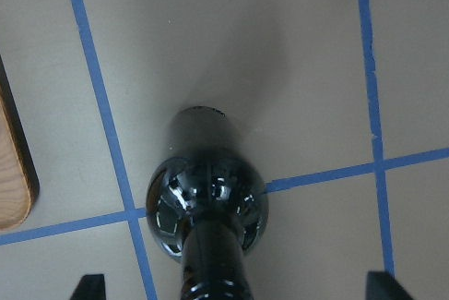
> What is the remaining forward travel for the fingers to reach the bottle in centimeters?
6.6 cm
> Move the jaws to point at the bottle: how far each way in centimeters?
left: 0.9 cm and up: 1.3 cm
